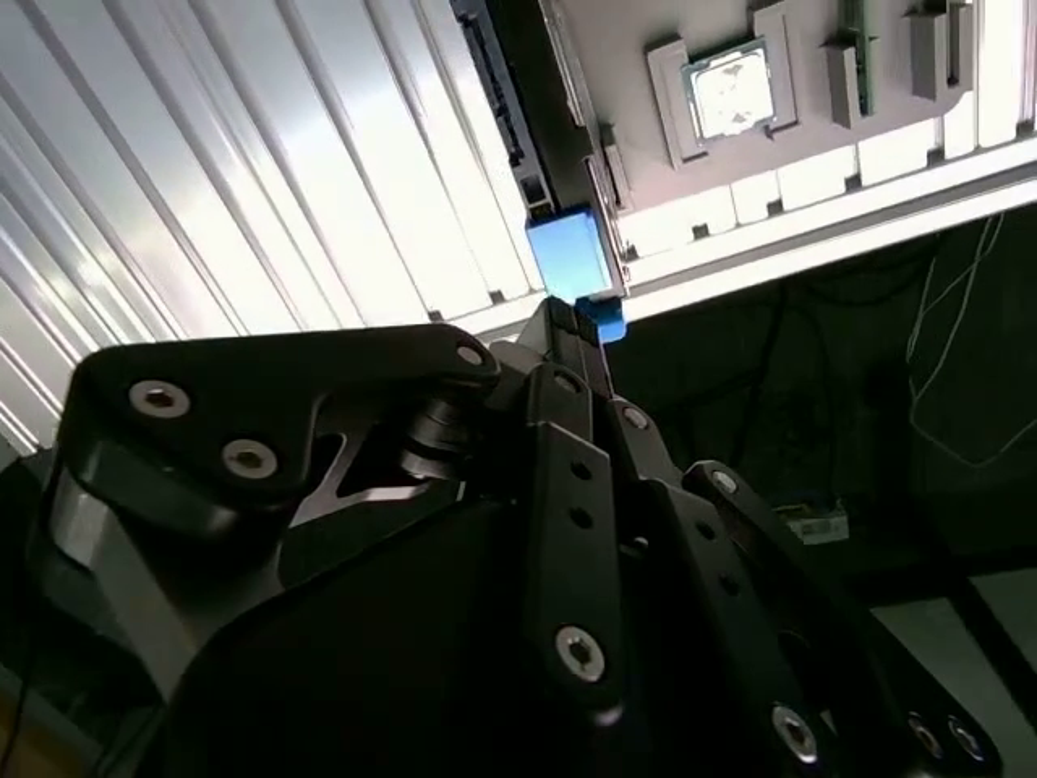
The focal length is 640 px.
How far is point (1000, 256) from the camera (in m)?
1.20
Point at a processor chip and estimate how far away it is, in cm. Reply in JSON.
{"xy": [729, 85], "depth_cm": 28.9}
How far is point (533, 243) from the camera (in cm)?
19.2
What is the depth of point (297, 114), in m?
0.33
